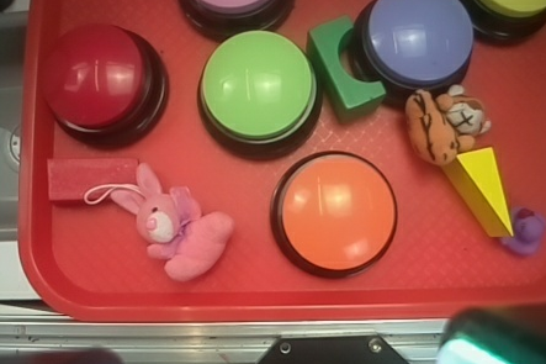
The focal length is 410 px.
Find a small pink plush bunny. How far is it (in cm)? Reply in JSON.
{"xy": [189, 239], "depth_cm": 25.7}
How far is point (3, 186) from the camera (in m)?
0.291
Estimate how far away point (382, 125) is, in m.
0.286
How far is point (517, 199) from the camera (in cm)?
28.5
